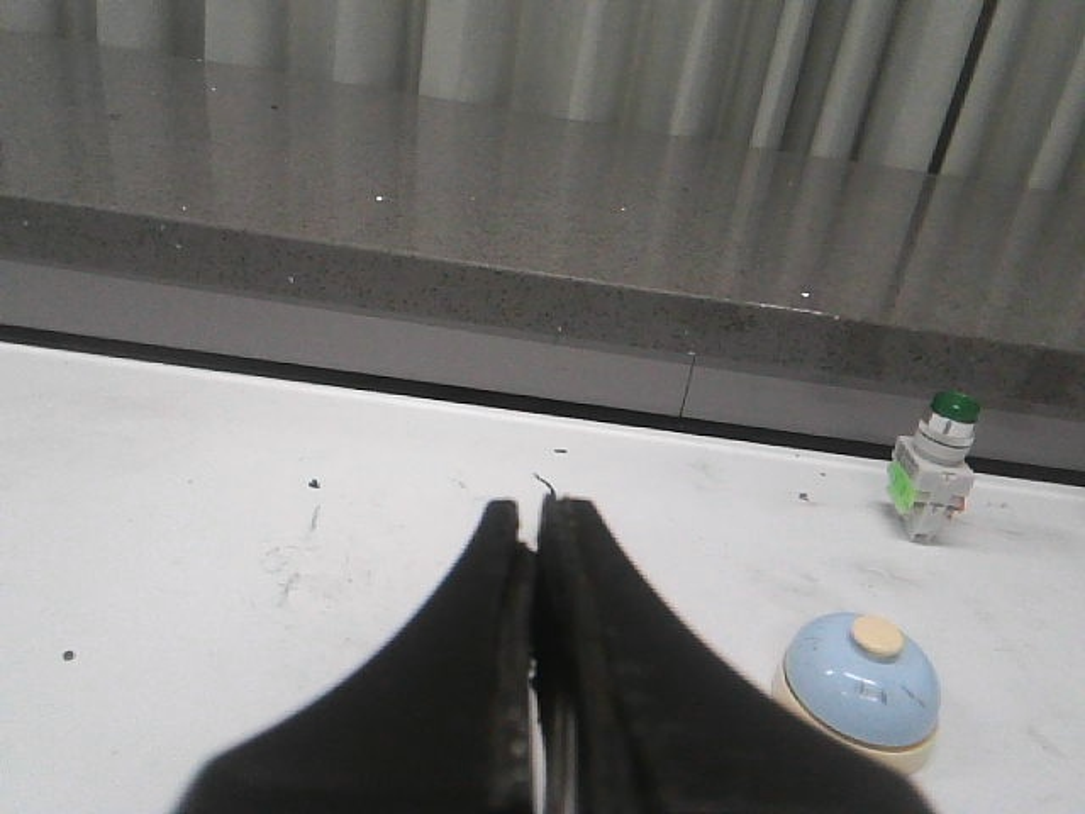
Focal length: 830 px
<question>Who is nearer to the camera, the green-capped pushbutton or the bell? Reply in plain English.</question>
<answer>Of the bell and the green-capped pushbutton, the one nearer the lens is the bell.</answer>
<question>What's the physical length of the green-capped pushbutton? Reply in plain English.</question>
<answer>End to end, the green-capped pushbutton spans about 83 millimetres.</answer>
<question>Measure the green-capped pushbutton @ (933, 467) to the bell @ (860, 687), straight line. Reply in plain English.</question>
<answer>The distance from the green-capped pushbutton to the bell is 173 millimetres.</answer>
